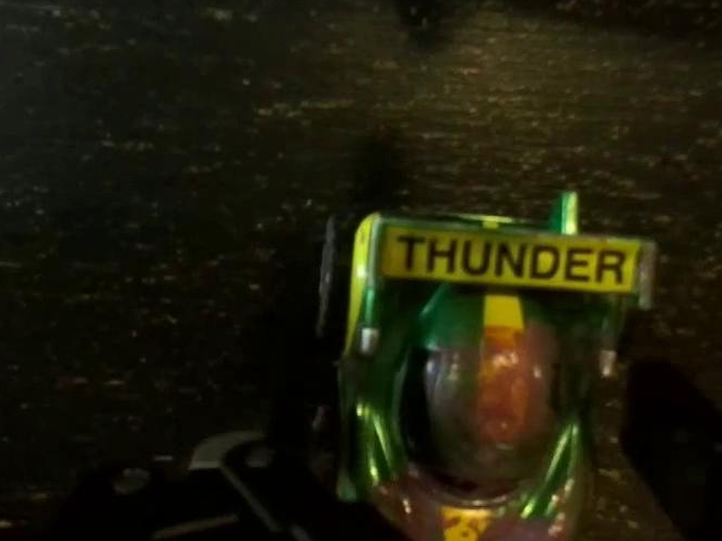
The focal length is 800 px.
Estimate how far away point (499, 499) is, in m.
0.16
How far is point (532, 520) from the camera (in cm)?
16.2
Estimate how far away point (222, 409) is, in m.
0.19
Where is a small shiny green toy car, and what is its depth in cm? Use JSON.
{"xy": [493, 298], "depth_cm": 15.1}
